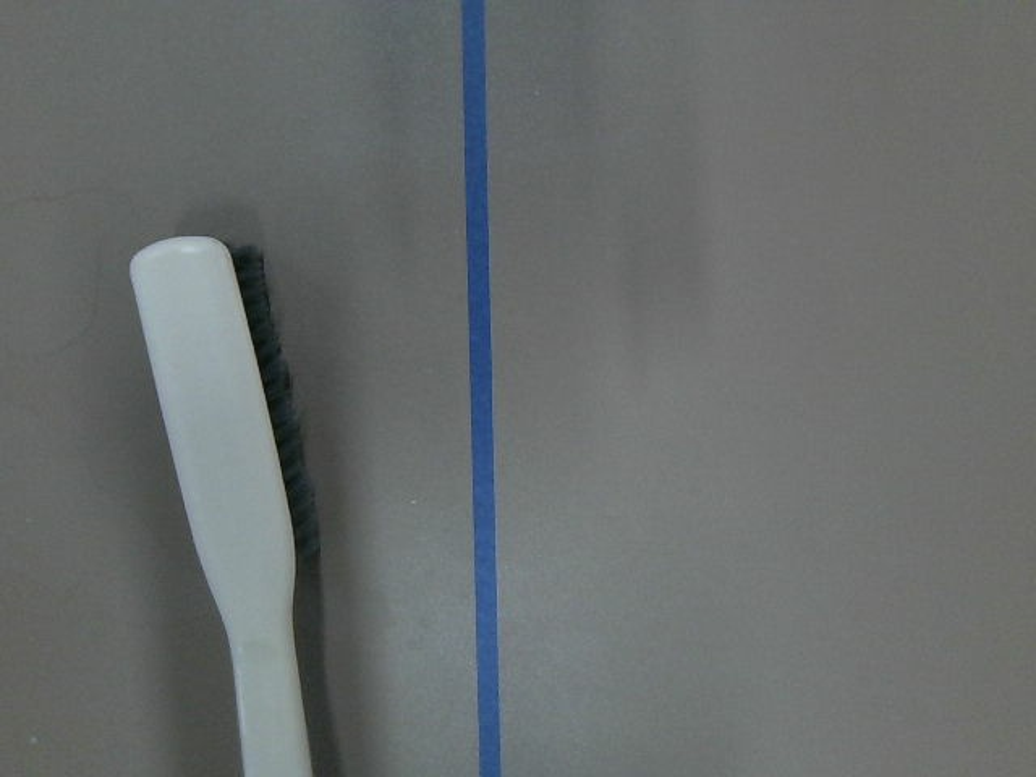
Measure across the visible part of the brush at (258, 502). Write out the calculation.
Actual size: about 5.7 cm
Edge pixels: (187, 519), (311, 491)
Size in pixels = sqrt((311 - 187)^2 + (519 - 491)^2) = 127 px
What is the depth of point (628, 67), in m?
0.33
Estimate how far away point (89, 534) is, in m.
0.34
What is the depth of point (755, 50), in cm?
33.6
